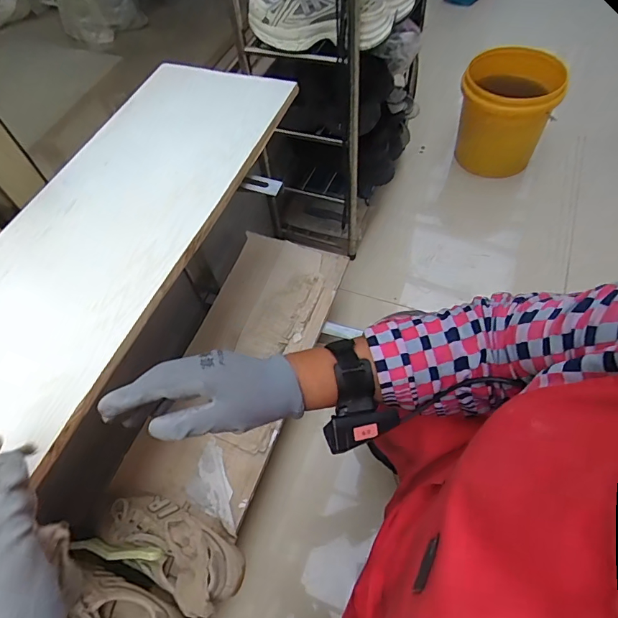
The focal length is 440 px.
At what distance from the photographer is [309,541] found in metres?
1.30

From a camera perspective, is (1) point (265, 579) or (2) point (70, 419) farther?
(1) point (265, 579)

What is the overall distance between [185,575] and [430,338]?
505 millimetres

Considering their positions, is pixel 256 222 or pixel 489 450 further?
pixel 256 222

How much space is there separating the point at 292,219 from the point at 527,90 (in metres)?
0.71

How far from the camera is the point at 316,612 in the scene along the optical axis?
1.23 meters

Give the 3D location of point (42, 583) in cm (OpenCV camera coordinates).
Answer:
(-14.7, 15.1, 24.2)

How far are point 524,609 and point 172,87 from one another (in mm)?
734

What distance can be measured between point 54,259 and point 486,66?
3.572 ft

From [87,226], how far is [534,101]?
1003 mm

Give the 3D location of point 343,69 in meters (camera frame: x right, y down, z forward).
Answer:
(0.060, -0.413, 0.757)

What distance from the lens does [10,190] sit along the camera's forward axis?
1.795 ft

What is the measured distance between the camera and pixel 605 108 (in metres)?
1.11

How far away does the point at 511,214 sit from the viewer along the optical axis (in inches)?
54.01

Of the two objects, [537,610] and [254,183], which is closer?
[537,610]

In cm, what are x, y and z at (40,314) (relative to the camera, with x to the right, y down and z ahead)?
(-29.5, 0.6, 48.4)

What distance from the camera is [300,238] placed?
1198 mm

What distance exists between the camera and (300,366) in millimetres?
410

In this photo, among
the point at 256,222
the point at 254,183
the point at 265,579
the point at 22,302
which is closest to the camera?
the point at 22,302

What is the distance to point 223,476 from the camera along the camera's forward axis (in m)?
0.76

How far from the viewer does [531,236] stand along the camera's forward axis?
4.663 feet

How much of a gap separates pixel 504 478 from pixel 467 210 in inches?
48.47

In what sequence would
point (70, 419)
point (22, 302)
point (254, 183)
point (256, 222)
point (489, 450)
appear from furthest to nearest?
point (256, 222) → point (254, 183) → point (22, 302) → point (70, 419) → point (489, 450)
